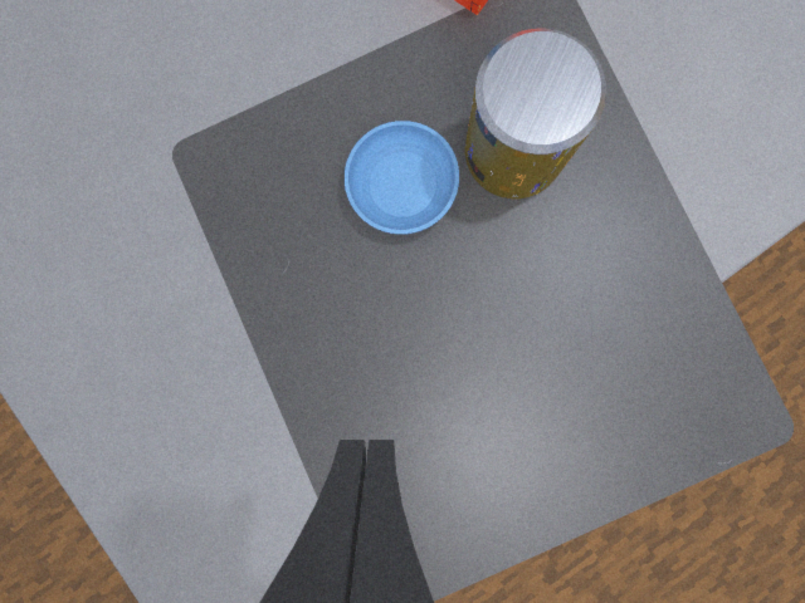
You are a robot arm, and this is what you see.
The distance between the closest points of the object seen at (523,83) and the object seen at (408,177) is 0.009 meters.
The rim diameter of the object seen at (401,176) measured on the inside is 0.077 meters.
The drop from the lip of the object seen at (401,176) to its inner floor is 0.019 meters.
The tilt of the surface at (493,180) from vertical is 0 deg.
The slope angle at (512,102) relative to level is 0 deg.
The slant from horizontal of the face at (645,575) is 0 deg.
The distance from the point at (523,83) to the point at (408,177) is 0.129 meters.
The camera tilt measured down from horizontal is 85 deg.
